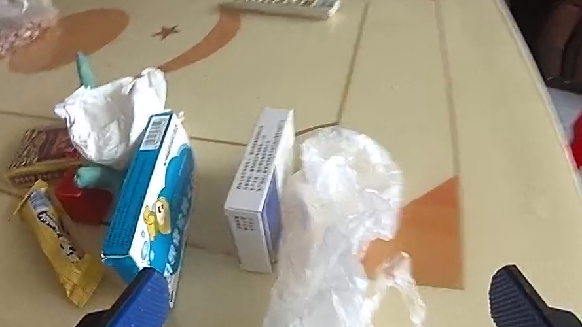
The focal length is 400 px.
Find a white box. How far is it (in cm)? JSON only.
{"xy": [251, 207], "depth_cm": 20.1}
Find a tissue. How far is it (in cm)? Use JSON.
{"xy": [109, 116], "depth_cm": 24.3}
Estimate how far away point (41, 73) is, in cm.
41.8
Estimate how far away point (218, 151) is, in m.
0.318
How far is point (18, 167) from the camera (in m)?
0.272
